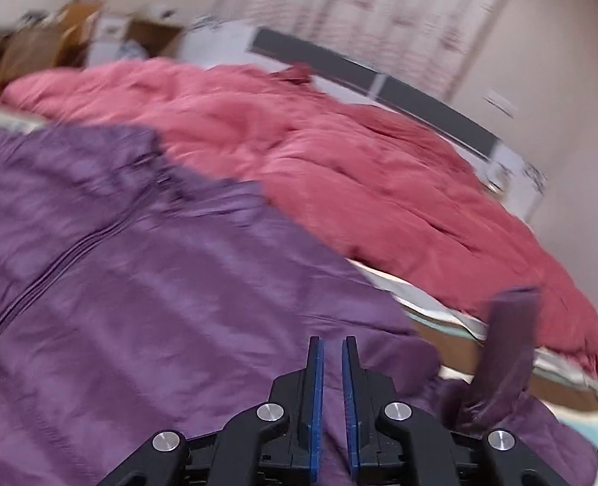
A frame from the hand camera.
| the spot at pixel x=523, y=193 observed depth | 1.997 m |
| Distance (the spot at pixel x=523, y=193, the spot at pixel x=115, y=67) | 2.469 m |
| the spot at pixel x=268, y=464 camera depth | 0.061 m |
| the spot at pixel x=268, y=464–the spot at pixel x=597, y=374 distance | 0.778 m |
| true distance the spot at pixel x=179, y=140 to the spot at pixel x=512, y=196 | 2.284 m |
